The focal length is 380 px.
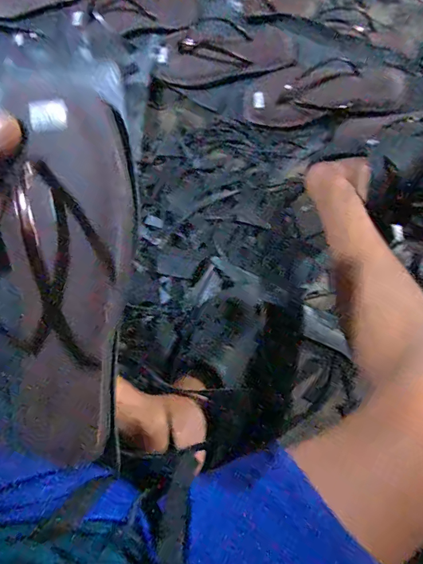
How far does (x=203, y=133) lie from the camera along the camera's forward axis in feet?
2.139

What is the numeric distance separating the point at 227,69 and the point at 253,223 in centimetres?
26.8

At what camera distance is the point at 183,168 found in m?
0.636

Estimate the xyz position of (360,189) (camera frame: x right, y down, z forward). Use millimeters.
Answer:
(208, -130, 529)

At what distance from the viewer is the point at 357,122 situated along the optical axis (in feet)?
2.045

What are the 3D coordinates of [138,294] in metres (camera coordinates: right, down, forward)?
(-0.113, 0.020, 0.582)

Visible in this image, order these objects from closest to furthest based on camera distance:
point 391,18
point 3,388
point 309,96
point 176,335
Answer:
point 3,388 → point 176,335 → point 309,96 → point 391,18

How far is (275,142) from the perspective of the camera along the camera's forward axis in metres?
0.658

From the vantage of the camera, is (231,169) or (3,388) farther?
(231,169)

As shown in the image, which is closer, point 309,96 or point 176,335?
point 176,335

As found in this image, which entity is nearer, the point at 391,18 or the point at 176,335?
the point at 176,335

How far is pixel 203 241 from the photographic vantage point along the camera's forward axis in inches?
24.17

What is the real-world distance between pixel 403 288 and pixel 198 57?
50.9 cm

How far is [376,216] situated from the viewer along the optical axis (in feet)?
2.081

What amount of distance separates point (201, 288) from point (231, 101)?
330 millimetres

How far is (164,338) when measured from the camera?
0.567m

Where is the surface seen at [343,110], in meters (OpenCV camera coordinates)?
(0.219, -0.285, 0.627)

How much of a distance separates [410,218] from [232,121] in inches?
13.21

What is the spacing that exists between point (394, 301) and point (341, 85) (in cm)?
39.9

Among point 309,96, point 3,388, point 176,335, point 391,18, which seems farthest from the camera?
point 391,18

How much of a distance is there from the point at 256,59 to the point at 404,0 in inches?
12.88

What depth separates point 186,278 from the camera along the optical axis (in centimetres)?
59.5

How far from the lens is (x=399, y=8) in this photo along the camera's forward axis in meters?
0.709
